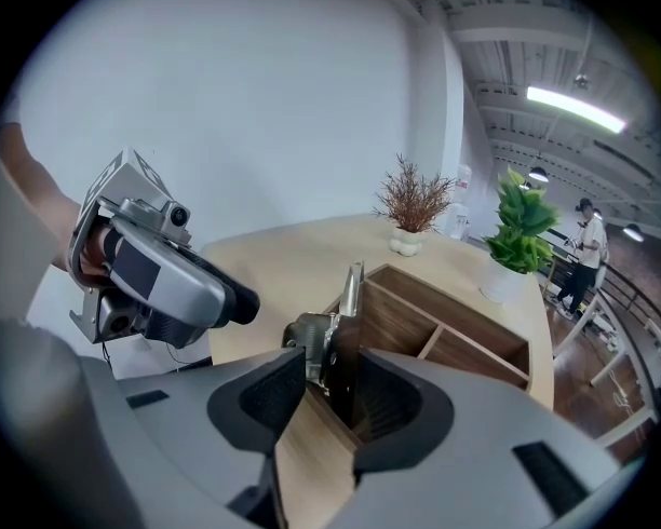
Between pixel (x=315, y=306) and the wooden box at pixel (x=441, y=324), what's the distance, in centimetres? 22.2 centimetres
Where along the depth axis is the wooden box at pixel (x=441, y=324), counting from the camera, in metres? 0.119 metres
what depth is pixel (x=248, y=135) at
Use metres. 0.512 metres
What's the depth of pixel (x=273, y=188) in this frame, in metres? 0.671 metres
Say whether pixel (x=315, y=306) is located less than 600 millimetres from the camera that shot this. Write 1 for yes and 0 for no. 1
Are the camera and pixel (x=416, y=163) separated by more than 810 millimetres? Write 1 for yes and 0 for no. 1
